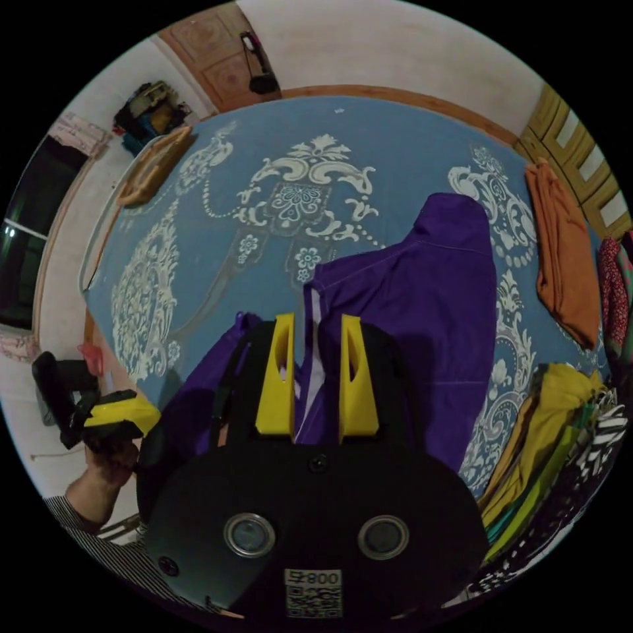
range the spot at pixel column 221, row 254 to the spot at pixel column 386, row 169 (cm):
31.6
the spot at pixel column 339, row 217 camera distance (cm):
24.0
range the spot at pixel column 254, row 256 to the spot at pixel column 260, row 272 (cm):
3.0
the spot at pixel column 297, row 202 depth estimate (cm):
25.6
dist the spot at pixel column 339, row 217 to the spot at pixel column 297, row 202 (cm):
7.7
depth of the spot at pixel column 221, row 254 (cm):
27.2
the spot at pixel column 192, row 359 camera range (cm):
26.2
